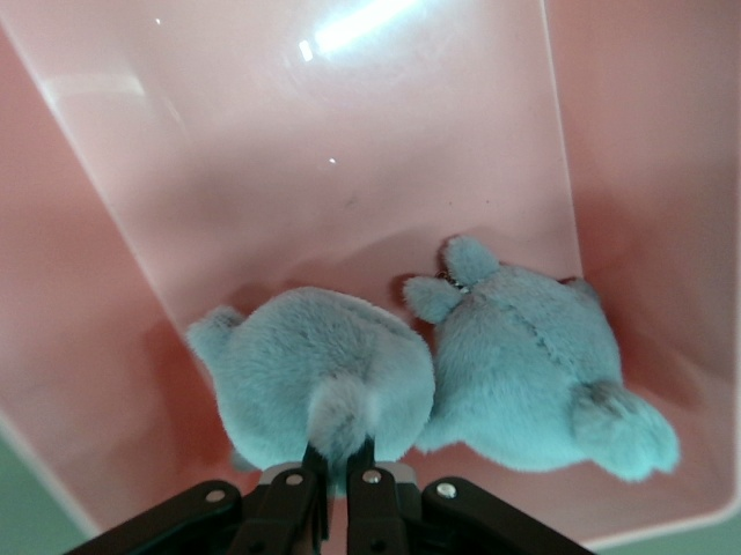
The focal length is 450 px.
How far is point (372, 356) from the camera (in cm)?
16.5
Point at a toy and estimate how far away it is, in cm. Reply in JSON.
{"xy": [530, 392], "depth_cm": 17.6}
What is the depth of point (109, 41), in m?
0.187
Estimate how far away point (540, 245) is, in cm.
22.9
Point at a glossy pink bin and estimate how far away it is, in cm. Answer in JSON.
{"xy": [204, 155], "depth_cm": 20.7}
